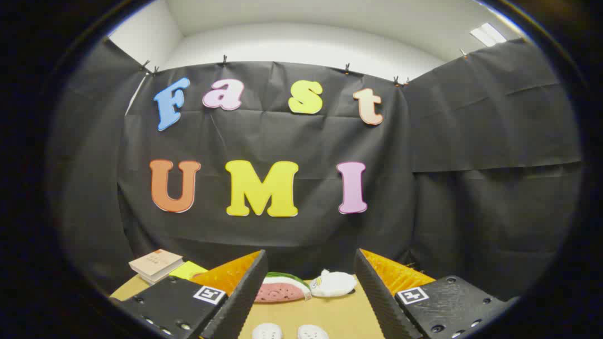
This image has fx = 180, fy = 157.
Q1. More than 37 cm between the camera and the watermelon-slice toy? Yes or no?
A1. Yes

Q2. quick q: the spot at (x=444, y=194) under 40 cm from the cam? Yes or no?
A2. No

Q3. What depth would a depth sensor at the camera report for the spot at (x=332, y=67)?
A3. 107.2 cm

